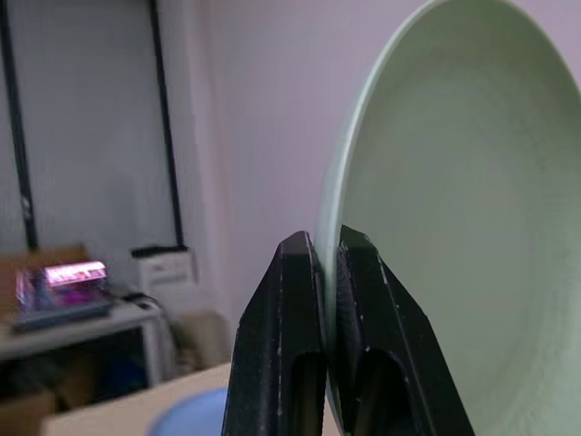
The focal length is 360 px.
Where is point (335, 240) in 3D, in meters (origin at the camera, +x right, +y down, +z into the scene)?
(0.010, 0.005, 0.078)

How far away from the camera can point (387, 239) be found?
11.8 cm

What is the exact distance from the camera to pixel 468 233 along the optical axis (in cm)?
14.4

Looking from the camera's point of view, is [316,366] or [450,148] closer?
[316,366]

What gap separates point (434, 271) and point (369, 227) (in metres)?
0.037

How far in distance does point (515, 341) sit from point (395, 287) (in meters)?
0.125

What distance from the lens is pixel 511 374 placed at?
6.05 inches

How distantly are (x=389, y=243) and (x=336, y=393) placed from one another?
0.059 m

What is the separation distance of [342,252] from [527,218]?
0.134 m

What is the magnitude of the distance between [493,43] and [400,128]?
0.052 metres

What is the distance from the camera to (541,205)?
0.170 m

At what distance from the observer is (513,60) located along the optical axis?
14.2 centimetres

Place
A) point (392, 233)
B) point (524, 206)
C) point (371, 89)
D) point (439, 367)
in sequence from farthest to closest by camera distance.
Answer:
point (524, 206)
point (392, 233)
point (371, 89)
point (439, 367)

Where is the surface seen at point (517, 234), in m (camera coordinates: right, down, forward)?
(0.102, 0.007, 0.163)

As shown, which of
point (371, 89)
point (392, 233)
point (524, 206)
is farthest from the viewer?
point (524, 206)

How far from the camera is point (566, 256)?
17.2 cm

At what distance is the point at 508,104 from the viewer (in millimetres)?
153

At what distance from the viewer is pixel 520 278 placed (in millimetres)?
163

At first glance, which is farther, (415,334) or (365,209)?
(365,209)

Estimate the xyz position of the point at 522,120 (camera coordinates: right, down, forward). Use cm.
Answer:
(10.2, -4.3, 15.9)

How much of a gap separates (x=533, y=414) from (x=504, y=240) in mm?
72

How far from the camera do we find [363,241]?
7.7cm

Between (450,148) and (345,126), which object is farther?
(450,148)
